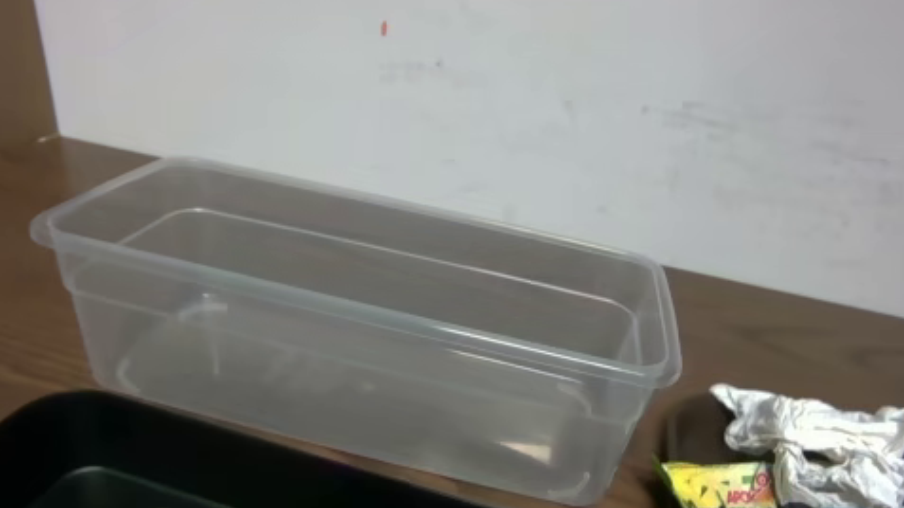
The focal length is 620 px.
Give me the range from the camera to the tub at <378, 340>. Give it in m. Roughly 0.289 m.
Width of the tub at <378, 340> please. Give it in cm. Roughly 15.6 cm.
